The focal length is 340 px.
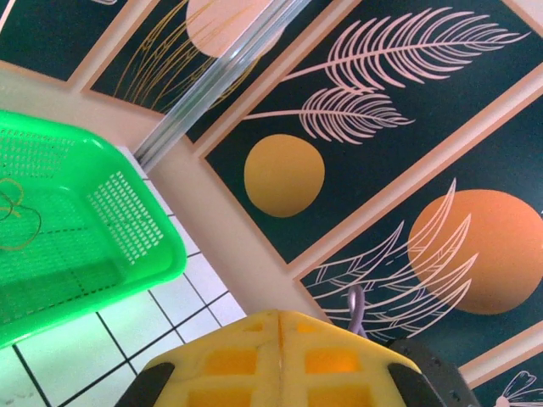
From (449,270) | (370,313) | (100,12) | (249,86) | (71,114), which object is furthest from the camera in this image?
(249,86)

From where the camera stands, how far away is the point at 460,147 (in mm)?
608

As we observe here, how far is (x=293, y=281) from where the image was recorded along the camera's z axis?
72.5 cm

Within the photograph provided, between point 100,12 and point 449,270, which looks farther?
point 449,270

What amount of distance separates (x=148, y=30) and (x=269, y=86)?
266 mm

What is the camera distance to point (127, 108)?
65.8 centimetres

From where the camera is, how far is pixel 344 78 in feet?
2.186

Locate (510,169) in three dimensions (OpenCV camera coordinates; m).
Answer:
(0.423, -0.064, 0.584)

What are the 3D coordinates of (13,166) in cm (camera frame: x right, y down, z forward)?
(-33.5, -5.1, 43.5)

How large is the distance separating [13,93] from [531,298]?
89.4 centimetres

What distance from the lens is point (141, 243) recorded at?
50.2 cm

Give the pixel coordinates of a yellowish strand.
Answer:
[12, 211]

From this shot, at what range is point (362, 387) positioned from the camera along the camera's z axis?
0.191 ft

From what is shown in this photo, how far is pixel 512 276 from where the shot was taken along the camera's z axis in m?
0.593

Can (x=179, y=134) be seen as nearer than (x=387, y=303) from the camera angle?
No

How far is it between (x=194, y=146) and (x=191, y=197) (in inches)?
4.70

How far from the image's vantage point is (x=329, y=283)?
70.0 centimetres

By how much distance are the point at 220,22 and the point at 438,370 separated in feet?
2.099
